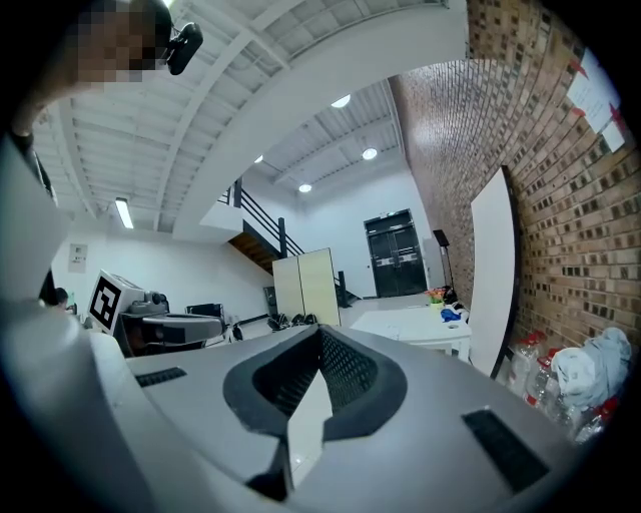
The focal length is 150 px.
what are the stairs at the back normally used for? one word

Climbing

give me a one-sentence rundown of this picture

A fisheye view of a bright indoor room with a brick wall on the right, a white table, plastic bottles with red caps, dark double doors at the back and a person with a blurred face at the upper left.

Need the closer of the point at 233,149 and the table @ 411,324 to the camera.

the table @ 411,324

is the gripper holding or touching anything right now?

A flat white piece shows between the black textured pads, but it's not clear whether it's being gripped.

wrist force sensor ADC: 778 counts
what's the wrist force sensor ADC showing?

It's showing 778 counts.

